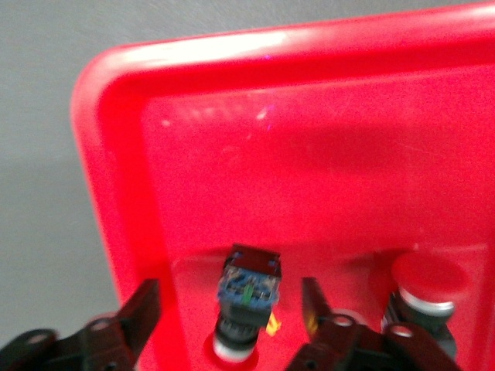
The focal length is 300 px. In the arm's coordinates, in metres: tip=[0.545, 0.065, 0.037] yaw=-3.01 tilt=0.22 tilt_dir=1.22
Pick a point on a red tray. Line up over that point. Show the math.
Red tray: pixel (330, 144)
Where the gripper would land: (234, 287)
Gap right in the image ≈ 0.056 m
Gap up in the image ≈ 0.080 m
Image right, in the arm's axes = (cos(yaw), sin(yaw)) = (cos(-3.01), sin(-3.01)) = (-0.991, -0.131)
Image up, in the arm's axes = (-sin(yaw), cos(yaw)) = (0.131, -0.991)
Move = gap right * image right + gap up * image up = 0.056 * (-0.991, -0.131) + 0.080 * (0.131, -0.991) = (-0.045, -0.087) m
New position = tip + move = (0.545, 0.065) + (-0.045, -0.087) = (0.500, -0.022) m
Distance to move = sqrt((-0.045)^2 + (-0.087)^2) = 0.098 m
Already lined up (within 0.02 m)? 0.098 >= 0.02, so no
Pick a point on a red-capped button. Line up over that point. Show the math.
Red-capped button: pixel (430, 277)
Where the gripper would land: (234, 287)
Gap right in the image ≈ 0.112 m
Gap up in the image ≈ 0.008 m
Image right, in the arm's axes = (cos(yaw), sin(yaw)) = (cos(-3.01), sin(-3.01)) = (-0.991, -0.131)
Image up, in the arm's axes = (-sin(yaw), cos(yaw)) = (0.131, -0.991)
Move = gap right * image right + gap up * image up = 0.112 * (-0.991, -0.131) + 0.008 * (0.131, -0.991) = (-0.110, -0.023) m
New position = tip + move = (0.545, 0.065) + (-0.110, -0.023) = (0.435, 0.042) m
Distance to move = sqrt((-0.110)^2 + (-0.023)^2) = 0.112 m
Already lined up (within 0.02 m)? 0.112 >= 0.02, so no
